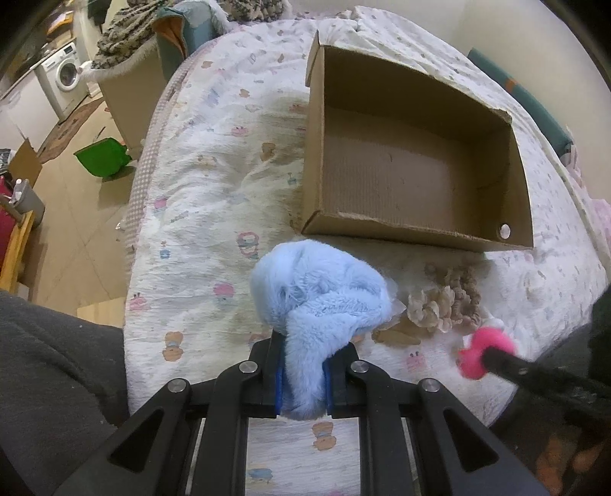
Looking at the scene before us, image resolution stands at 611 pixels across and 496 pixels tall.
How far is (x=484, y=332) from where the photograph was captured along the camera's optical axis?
138 mm

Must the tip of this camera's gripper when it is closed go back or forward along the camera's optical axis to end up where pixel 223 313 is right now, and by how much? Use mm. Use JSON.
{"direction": "forward", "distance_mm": 70}

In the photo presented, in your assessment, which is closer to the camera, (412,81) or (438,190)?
(412,81)

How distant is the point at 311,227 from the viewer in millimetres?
203

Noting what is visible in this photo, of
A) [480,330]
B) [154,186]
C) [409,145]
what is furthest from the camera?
[409,145]

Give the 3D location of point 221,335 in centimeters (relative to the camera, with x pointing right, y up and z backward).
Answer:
(-7.2, -6.7, -19.3)

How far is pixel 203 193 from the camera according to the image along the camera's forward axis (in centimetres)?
23.4

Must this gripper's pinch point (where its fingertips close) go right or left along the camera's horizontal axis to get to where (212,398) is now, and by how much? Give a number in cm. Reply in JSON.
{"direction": "left", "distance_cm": 2.8}

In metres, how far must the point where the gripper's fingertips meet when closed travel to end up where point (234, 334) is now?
0.094

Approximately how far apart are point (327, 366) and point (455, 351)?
0.695 feet

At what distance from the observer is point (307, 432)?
0.155 metres

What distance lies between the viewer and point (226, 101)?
0.290 meters

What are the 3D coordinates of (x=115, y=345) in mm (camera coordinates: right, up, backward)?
(-177, -82, -159)

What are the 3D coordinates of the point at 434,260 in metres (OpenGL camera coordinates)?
(0.156, -0.001, -0.249)

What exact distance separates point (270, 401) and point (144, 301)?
0.576ft

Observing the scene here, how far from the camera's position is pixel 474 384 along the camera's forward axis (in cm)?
17.4

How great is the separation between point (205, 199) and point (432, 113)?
0.998ft

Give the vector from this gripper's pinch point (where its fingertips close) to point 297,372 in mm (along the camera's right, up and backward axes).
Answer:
(-1, -4, 56)

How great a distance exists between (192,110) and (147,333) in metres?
0.289

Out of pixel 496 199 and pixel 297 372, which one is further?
pixel 496 199

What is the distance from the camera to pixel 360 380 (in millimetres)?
71

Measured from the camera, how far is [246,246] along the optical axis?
0.213 metres

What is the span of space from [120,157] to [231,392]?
1129mm

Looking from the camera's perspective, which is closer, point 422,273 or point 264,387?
point 264,387

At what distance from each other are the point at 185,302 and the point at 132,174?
100.4 cm

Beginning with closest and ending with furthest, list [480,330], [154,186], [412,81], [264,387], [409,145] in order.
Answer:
[264,387] → [480,330] → [412,81] → [154,186] → [409,145]

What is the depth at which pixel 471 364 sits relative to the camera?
13.3 cm
